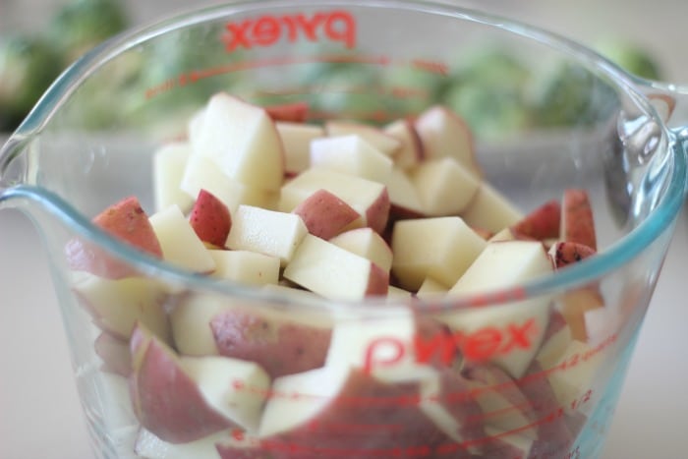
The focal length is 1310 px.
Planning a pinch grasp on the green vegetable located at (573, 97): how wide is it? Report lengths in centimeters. approximately 2.9 cm
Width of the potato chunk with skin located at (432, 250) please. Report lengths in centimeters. approximately 2.5 cm
